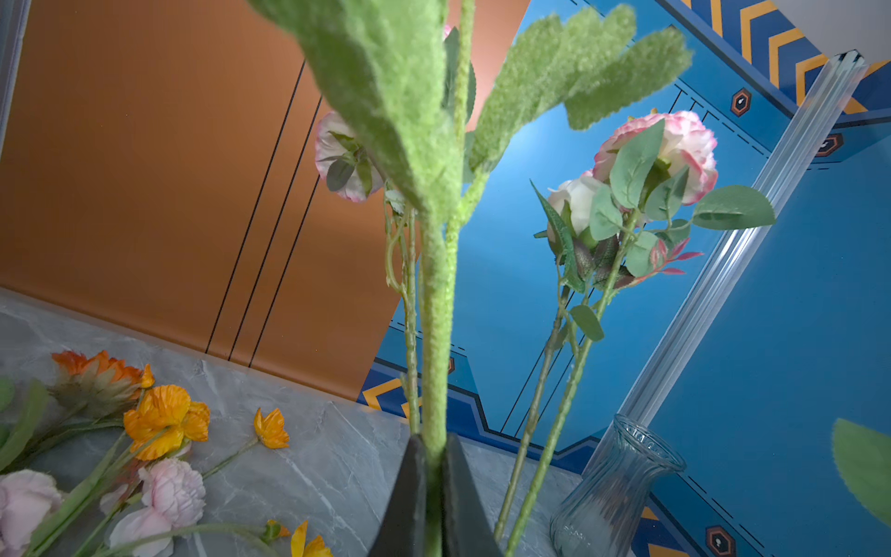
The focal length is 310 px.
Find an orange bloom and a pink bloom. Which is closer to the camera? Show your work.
Orange bloom: at (168, 409), depth ≈ 30.8 cm
Pink bloom: at (688, 140), depth ≈ 20.5 cm
Compare the depths: 20.5 < 30.8
Closer: pink bloom
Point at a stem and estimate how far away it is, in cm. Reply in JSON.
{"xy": [248, 532], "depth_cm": 32.1}
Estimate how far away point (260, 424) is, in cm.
41.2
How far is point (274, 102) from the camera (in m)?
0.475
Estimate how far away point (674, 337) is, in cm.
68.6
